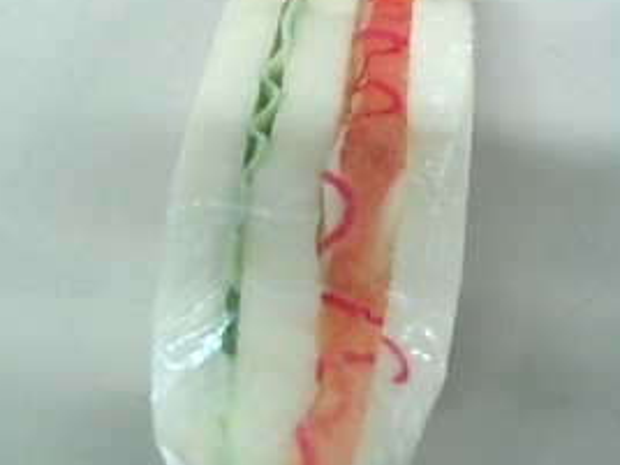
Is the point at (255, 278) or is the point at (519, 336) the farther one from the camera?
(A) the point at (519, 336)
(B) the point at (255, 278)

(A) the point at (519, 336)

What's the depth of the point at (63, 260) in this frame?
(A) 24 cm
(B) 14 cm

(A) 24 cm

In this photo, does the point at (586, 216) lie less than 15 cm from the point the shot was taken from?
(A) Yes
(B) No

(B) No

